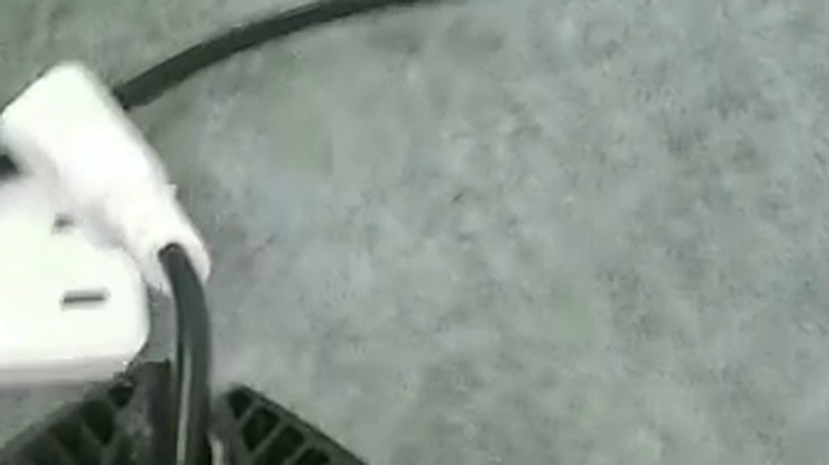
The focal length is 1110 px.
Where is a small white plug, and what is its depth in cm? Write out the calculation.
Pixel: (70, 131)
Edge pixels: (81, 218), (151, 149)
Apparent size = √((151 - 81)² + (218 - 149)²) = 98 px
Real size ≈ 1.4 cm
Depth = focal length · real size / apparent size = 1110 · 1.4 / 98 = 15.9 cm
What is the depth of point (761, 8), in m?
0.26
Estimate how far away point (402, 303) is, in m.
0.20
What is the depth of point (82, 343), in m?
0.16
